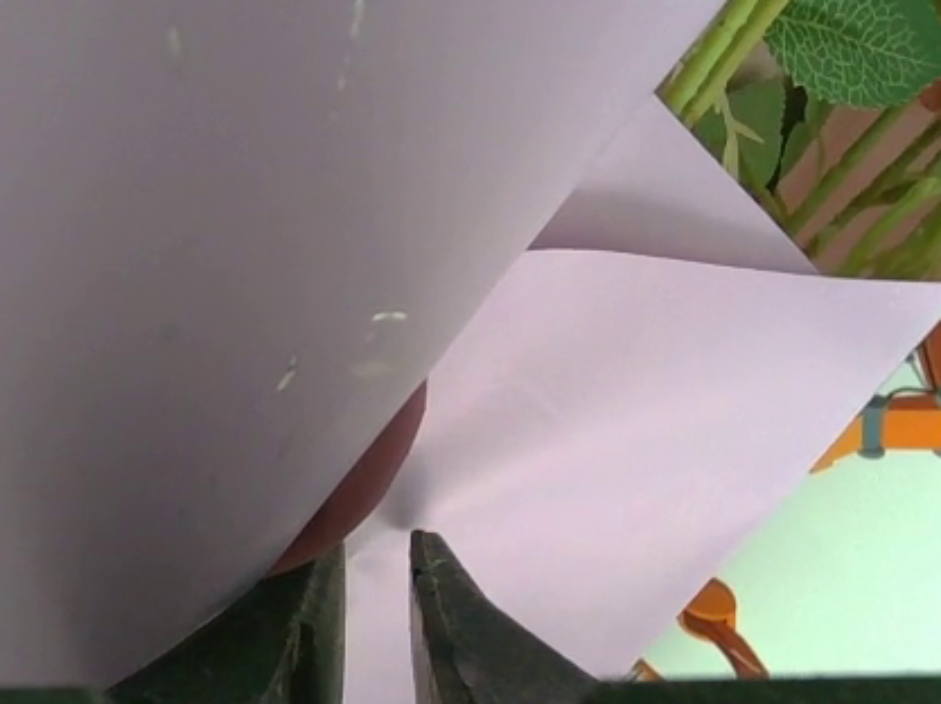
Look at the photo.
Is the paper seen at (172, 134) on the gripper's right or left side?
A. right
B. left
B
